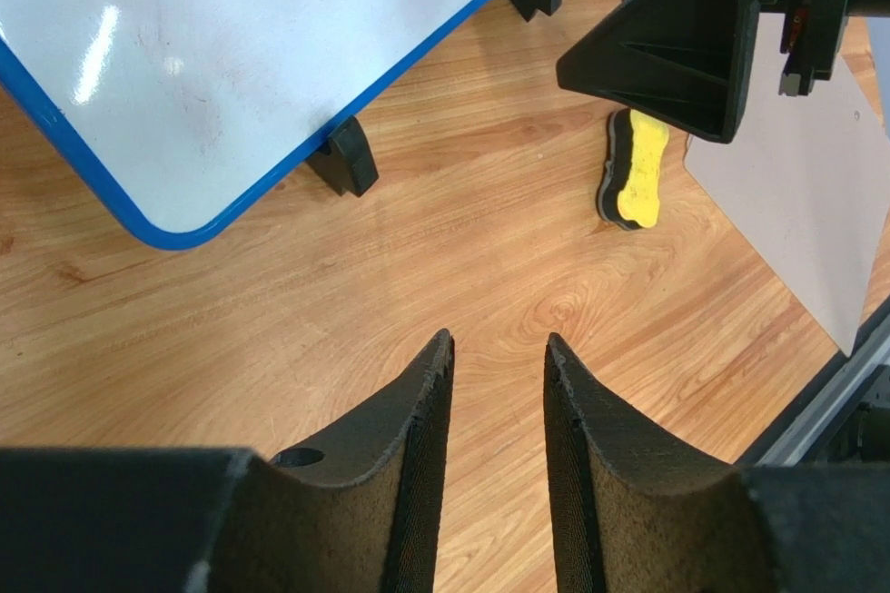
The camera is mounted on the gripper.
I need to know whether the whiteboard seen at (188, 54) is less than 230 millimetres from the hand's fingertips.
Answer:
yes
